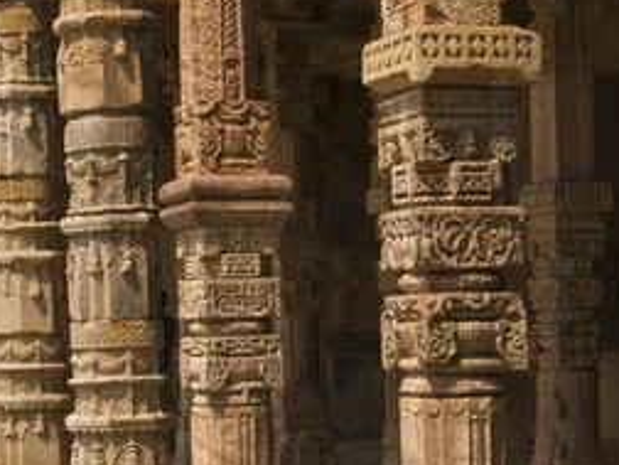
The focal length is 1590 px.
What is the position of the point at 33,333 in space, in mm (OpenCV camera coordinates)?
(-1802, 656, 10239)

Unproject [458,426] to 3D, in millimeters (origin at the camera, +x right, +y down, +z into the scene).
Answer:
(487, 639, 5254)

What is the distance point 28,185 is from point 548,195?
3.32 meters

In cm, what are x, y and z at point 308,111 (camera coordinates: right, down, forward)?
(-1, -103, 1366)

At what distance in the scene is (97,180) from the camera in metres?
8.67

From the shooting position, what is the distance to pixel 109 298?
863 centimetres

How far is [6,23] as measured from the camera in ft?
33.6

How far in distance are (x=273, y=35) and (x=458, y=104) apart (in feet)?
27.5

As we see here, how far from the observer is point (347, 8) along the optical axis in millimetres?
14764

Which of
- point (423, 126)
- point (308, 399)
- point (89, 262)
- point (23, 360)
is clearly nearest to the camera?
point (423, 126)

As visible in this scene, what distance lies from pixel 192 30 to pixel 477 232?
7.33 feet

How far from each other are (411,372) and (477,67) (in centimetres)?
103

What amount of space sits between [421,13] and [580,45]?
473 cm

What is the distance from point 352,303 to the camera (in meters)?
17.8

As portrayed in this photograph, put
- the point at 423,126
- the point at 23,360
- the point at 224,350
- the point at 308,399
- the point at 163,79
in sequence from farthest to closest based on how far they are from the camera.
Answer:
the point at 163,79 → the point at 308,399 → the point at 23,360 → the point at 224,350 → the point at 423,126

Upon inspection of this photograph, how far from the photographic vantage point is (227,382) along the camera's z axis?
6.98 m

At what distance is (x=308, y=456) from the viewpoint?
43.0 feet

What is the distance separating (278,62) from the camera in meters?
13.6

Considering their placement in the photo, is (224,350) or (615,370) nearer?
(224,350)

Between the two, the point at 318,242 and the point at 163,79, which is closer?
the point at 318,242

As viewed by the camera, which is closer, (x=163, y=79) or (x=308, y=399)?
(x=308, y=399)

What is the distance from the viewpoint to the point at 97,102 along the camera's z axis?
864cm

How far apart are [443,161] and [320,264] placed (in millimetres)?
8346
